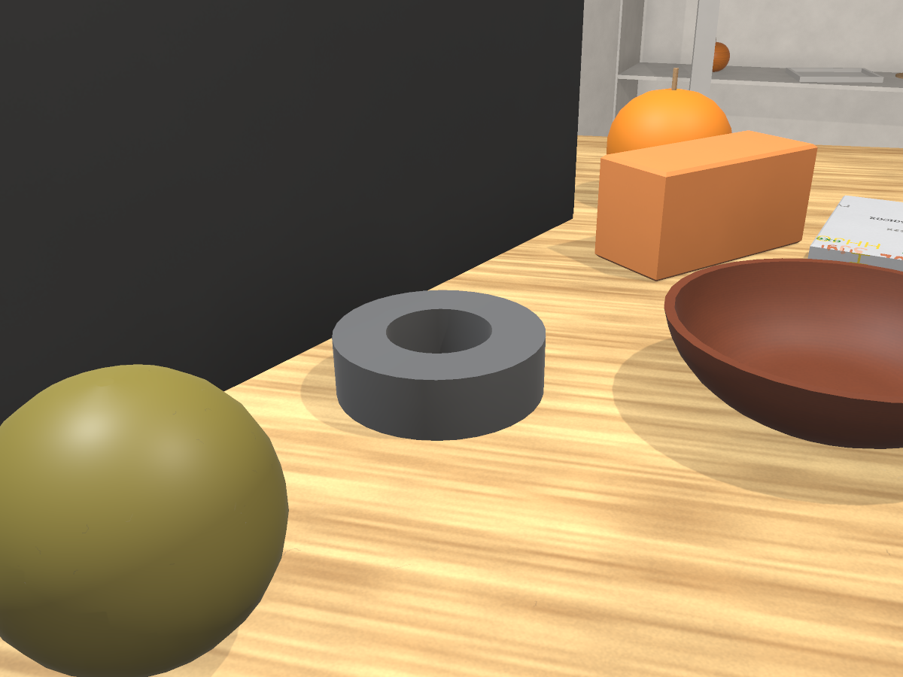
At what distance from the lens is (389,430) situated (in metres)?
0.236

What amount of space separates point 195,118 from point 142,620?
0.465 ft

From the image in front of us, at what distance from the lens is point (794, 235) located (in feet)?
1.226

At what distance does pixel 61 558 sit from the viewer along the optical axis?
130mm

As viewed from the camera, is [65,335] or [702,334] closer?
[65,335]

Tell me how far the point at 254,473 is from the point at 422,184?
186mm

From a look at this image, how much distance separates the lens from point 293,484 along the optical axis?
216 millimetres

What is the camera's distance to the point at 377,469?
22.2cm

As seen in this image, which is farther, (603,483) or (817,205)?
(817,205)

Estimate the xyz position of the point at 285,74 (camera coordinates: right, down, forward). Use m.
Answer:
(-0.049, -0.078, 0.250)

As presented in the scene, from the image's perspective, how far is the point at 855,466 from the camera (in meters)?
0.220

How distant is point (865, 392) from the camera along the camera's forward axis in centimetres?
24.7

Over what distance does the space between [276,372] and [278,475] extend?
0.117m

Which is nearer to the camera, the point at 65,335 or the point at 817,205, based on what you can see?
the point at 65,335

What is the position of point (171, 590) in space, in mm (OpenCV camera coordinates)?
(-45, 40, 135)

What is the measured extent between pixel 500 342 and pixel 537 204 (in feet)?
0.509

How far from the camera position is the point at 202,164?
23.4 cm
